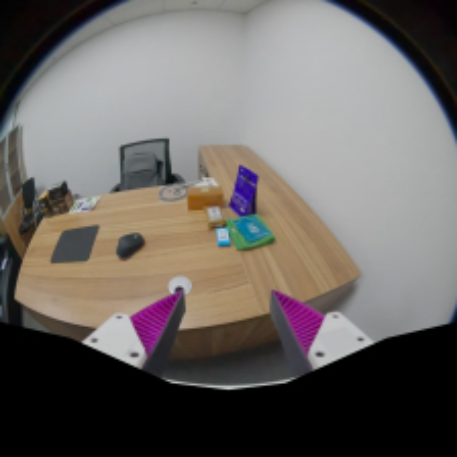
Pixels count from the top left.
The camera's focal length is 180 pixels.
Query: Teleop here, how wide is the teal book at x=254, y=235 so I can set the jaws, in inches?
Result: 5.6 inches
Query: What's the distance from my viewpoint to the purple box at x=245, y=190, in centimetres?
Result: 70.5 centimetres
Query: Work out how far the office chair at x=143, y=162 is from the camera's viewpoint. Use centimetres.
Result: 114.9 centimetres
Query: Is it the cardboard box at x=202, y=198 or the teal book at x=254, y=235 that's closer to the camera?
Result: the teal book
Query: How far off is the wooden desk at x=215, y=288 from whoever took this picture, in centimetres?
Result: 49.5 centimetres
